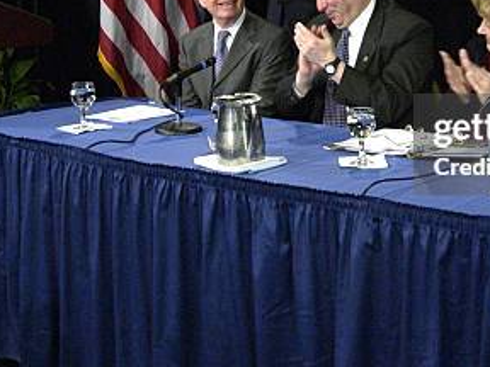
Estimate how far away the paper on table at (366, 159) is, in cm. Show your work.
Edge pixels: (337, 159), (387, 162)
Real size across the line of sight ≈ 12.0 cm
Size in pixels = √((387 - 337)² + (162 - 159)²) = 50 px
Focal length ≈ 1140 px
Depth = focal length × real size / size in pixels = 1140 × 12.0 / 50 = 273.6 cm
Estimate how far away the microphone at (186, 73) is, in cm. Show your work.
Edge pixels: (162, 85), (215, 58)
Real size across the line of sight ≈ 16.7 cm
Size in pixels = √((215 - 162)² + (85 - 58)²) = 59 px
Depth = focal length × real size / size in pixels = 1140 × 16.7 / 59 = 322.7 cm
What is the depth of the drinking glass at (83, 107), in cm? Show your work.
Edge pixels: (82, 81), (85, 127)
Real size across the line of sight ≈ 13.8 cm
Size in pixels = √((85 - 82)² + (127 - 81)²) = 46 px
Depth = focal length × real size / size in pixels = 1140 × 13.8 / 46 = 342.0 cm
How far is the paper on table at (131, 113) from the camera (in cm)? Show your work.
Edge pixels: (91, 119), (163, 107)
Real size across the line of sight ≈ 22.9 cm
Size in pixels = √((163 - 91)² + (119 - 107)²) = 73 px
Depth = focal length × real size / size in pixels = 1140 × 22.9 / 73 = 357.6 cm
